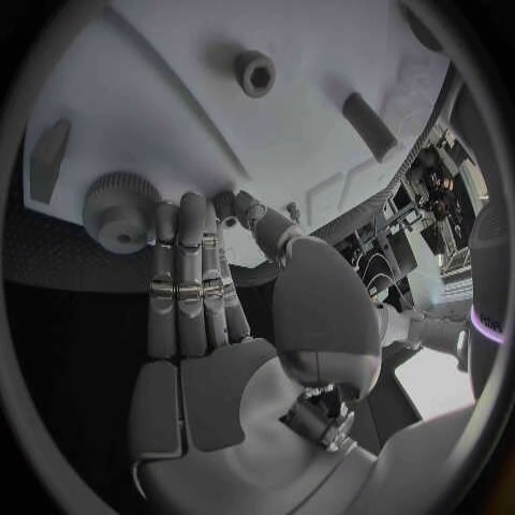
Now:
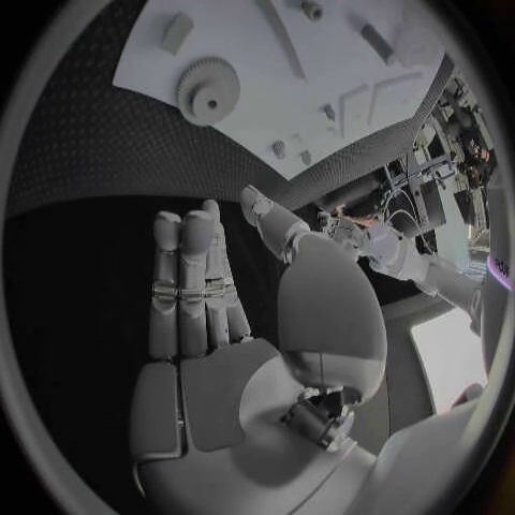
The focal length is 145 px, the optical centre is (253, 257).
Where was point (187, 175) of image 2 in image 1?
[131, 277]
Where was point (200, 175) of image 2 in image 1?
[146, 277]
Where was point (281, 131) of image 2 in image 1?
[234, 236]
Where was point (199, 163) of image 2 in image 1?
[141, 269]
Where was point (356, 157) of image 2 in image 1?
[326, 235]
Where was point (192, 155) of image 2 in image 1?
[130, 263]
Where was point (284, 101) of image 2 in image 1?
hidden
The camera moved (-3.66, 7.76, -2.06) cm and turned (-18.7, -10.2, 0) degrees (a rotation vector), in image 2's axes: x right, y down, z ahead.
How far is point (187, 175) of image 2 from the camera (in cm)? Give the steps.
In image 1: (131, 277)
Lens distortion: too large to triangulate
Estimated depth ~ 22.2 cm
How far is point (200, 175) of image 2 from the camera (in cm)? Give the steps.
In image 1: (146, 277)
Lens distortion: too large to triangulate
Estimated depth ~ 23.9 cm
